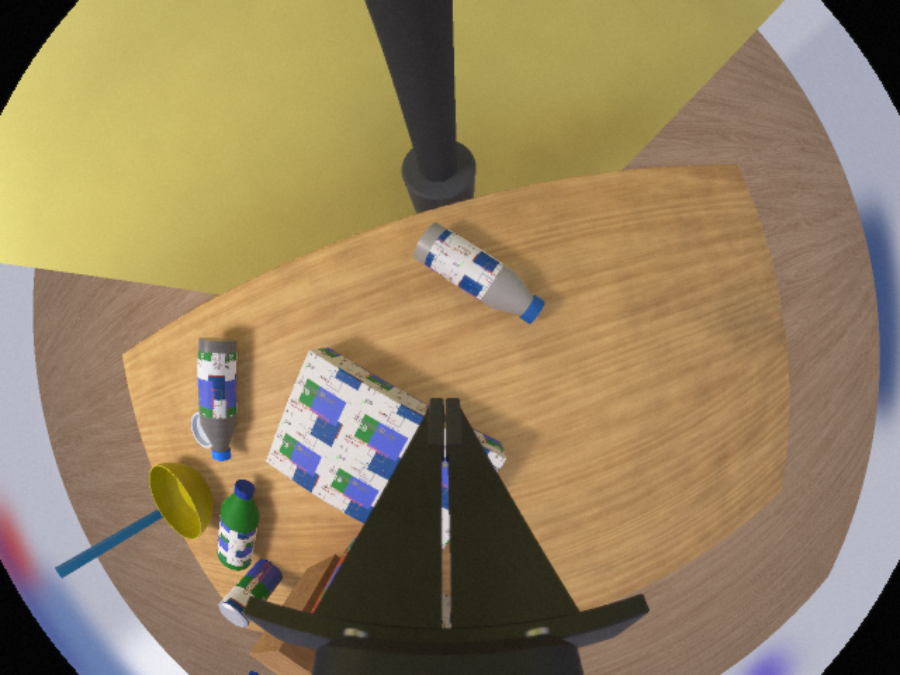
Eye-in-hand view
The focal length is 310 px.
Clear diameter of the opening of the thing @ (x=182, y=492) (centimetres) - 13.4 centimetres
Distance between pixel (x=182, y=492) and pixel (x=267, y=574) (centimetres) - 22.4 centimetres
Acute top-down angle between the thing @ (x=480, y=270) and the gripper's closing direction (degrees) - 34°
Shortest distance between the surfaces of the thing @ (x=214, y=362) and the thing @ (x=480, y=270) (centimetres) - 25.9 centimetres
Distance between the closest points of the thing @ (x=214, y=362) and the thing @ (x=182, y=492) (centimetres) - 8.5 centimetres
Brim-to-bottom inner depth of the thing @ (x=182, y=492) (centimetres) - 5.7 centimetres
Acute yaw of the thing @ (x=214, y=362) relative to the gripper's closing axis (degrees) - 84°
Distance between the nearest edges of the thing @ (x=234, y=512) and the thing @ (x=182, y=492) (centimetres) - 2.6 centimetres
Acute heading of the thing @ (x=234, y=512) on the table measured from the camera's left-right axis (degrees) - 65°
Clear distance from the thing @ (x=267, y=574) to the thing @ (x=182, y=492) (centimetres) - 9.7 centimetres
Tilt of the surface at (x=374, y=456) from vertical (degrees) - 90°
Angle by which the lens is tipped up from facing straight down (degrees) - 2°
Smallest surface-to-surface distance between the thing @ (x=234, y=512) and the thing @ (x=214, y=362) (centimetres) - 3.2 centimetres
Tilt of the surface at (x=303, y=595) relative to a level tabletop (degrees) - 90°
